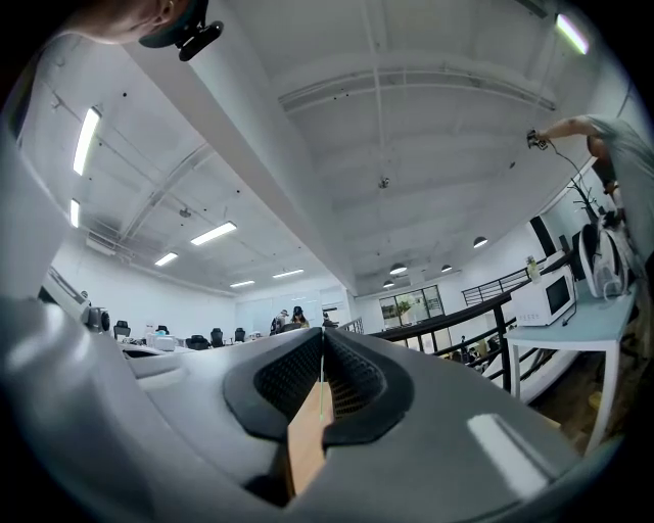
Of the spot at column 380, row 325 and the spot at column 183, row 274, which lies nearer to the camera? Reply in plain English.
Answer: The spot at column 183, row 274, I think.
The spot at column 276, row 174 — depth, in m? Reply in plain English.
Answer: Somewhere near 1.13 m.
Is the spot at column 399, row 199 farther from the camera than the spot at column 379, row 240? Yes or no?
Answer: No.
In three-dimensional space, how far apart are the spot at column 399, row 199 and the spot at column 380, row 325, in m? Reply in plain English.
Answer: Just about 5.43 m.
